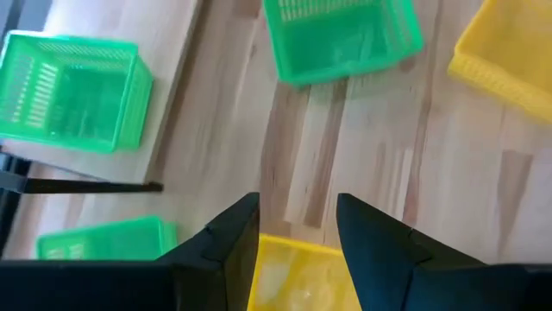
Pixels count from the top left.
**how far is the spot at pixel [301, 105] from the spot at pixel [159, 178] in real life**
about 204 mm

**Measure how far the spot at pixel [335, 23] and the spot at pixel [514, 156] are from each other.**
about 259 mm

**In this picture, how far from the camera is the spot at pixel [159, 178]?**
about 360 mm

